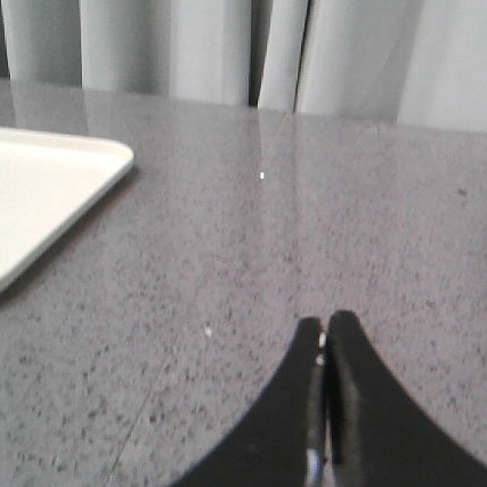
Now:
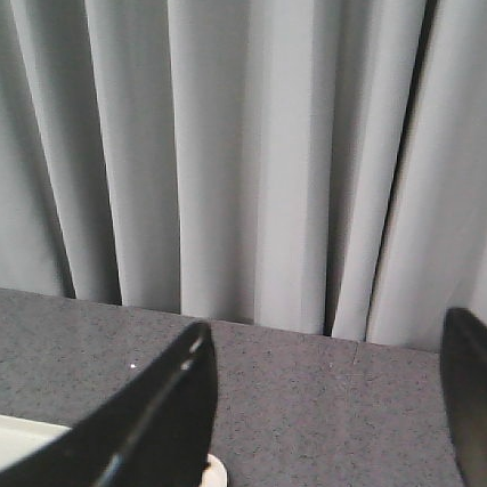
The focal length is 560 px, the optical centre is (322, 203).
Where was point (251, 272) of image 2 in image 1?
[166, 39]
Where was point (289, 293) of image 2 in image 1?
[209, 53]
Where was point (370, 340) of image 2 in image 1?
[300, 108]
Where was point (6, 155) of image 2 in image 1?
out of view
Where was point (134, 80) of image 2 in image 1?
out of view
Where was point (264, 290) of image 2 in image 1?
[180, 56]
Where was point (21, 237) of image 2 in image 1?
out of view
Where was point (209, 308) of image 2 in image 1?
[115, 81]
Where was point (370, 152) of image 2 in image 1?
out of view
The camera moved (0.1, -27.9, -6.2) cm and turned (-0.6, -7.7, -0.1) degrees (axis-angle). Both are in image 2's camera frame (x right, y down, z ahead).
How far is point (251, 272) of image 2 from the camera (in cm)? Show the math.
Match in image 1: (166, 39)
Lens distortion: small
Corrected for the turn = (166, 39) rotated by (0.6, 7.7, 0.1) degrees = (245, 37)
Shift in y = 37 - 272 = -235 px
Pixels from centre = 37 - 203 = -166 px
Depth = (focal length * move down - pixels from centre * move ahead) / shift = (560 * (-27.9) - (-166) * (-6.2)) / (-235) = (-15624 - 1029.2) / (-235) = -16653.2 / (-235) = 70.9 cm
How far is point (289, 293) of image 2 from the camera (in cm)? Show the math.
Match in image 1: (209, 53)
Lens distortion: small
Corrected for the turn = (209, 53) rotated by (0.6, 7.7, 0.1) degrees = (286, 49)
Shift in y = 49 - 293 = -244 px
Pixels from centre = 49 - 203 = -154 px
Depth = (focal length * move down - pixels from centre * move ahead) / shift = (560 * (-27.9) - (-154) * (-6.2)) / (-244) = (-15624 - 954.8) / (-244) = -16578.8 / (-244) = 67.9 cm
